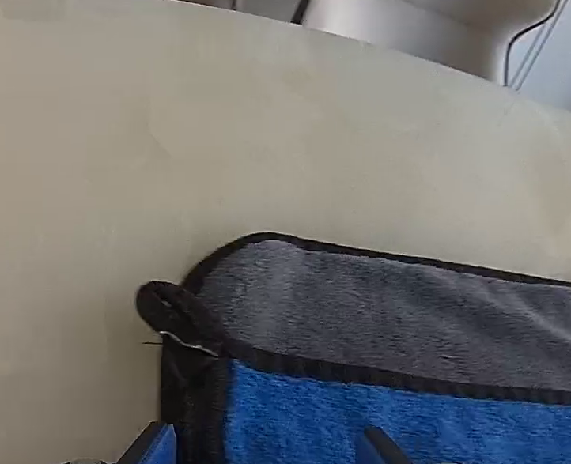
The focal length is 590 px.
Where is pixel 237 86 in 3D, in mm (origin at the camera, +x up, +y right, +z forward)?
(84, -27, 334)

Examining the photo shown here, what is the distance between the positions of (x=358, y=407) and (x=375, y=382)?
0.014 m

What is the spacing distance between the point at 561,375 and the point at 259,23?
311 mm

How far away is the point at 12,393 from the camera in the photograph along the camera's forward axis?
0.164 meters

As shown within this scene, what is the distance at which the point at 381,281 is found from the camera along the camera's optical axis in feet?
0.779

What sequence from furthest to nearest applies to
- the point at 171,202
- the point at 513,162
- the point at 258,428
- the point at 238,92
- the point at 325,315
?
the point at 513,162 → the point at 238,92 → the point at 171,202 → the point at 325,315 → the point at 258,428

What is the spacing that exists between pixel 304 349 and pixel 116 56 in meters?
0.216

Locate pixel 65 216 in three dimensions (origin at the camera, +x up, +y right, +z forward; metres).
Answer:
(0.008, -0.087, 0.224)

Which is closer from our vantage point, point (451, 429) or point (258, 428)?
point (258, 428)

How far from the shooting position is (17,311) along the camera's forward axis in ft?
0.609

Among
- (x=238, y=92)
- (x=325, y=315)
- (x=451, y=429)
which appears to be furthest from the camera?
(x=238, y=92)

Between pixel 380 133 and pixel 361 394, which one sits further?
pixel 380 133

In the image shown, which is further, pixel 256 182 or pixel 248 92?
pixel 248 92

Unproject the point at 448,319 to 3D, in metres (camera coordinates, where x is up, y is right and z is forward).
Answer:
(-0.035, 0.067, 0.234)

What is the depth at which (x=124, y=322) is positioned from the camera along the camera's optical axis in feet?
0.643

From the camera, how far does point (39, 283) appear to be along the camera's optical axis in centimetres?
19.7

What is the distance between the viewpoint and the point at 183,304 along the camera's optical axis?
0.644 feet

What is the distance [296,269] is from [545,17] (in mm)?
940

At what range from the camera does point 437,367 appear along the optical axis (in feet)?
0.703

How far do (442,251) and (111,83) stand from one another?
19.2 cm

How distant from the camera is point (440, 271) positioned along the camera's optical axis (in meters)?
0.253

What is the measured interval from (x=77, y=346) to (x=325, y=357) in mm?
85

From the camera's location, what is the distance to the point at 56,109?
27.3cm
